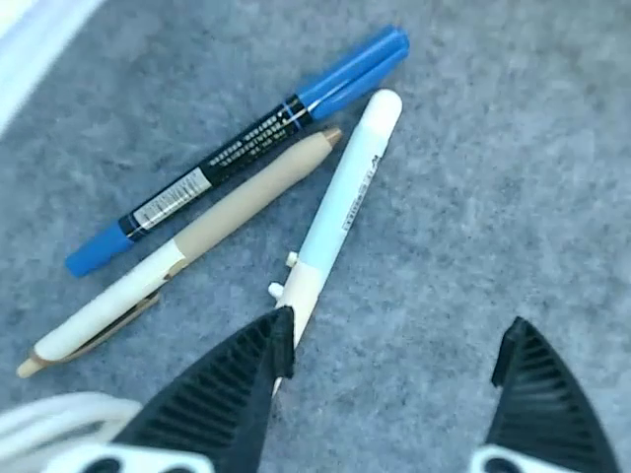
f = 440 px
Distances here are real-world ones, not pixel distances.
| est. distance pixel (434,398) to pixel (35,414) | 0.15 metres |
| viewer distance to pixel (278,150) | 0.16 metres |
| depth to pixel (21,388) | 0.17 metres |
| pixel (441,41) / pixel (308,138) distance | 0.06 metres |
| pixel (441,41) distance from lens | 0.15 metres |
| true distance pixel (278,150) to pixel (387,330) | 0.07 metres |
| pixel (35,414) observed depth | 0.16 metres |
| pixel (308,138) distance from lens | 0.15 metres |
